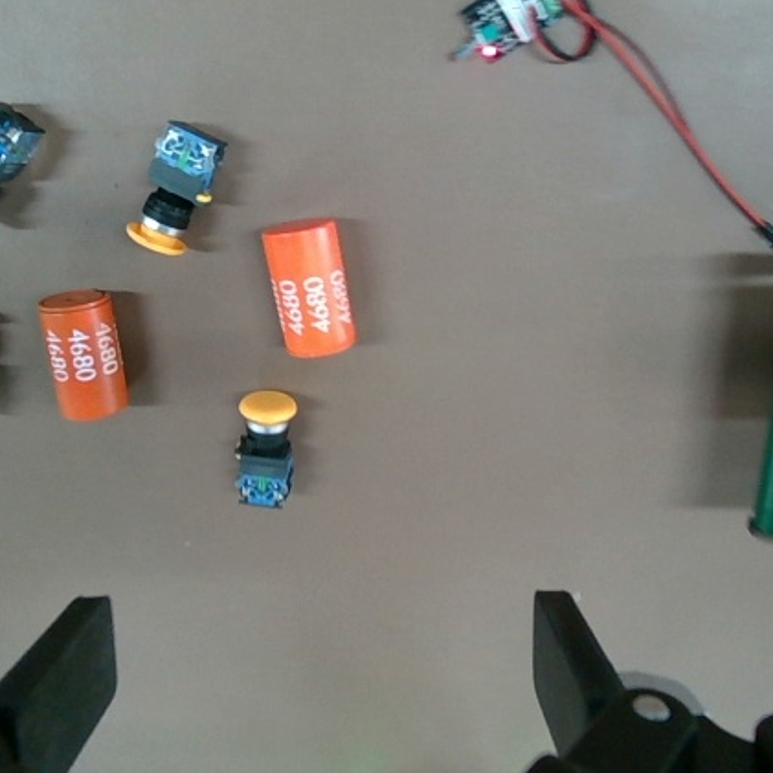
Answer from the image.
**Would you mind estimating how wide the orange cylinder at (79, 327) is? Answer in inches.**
1.7 in

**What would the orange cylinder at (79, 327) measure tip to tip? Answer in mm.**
88 mm

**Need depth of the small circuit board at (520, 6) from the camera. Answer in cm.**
40.3 cm

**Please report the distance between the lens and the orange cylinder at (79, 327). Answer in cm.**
45.6 cm

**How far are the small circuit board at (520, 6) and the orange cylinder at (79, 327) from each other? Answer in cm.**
33.2 cm

